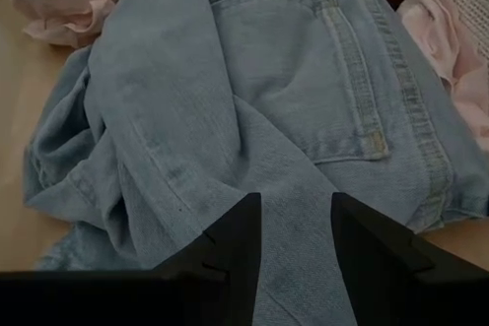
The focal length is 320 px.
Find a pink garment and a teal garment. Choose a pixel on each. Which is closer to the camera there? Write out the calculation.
Pink garment: pixel (431, 19), depth ~ 23.4 cm
Teal garment: pixel (253, 85), depth ~ 21.2 cm
Depths: 21.2 < 23.4
Answer: teal garment
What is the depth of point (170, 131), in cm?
19.8
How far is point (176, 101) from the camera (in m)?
0.203
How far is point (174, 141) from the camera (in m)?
0.195
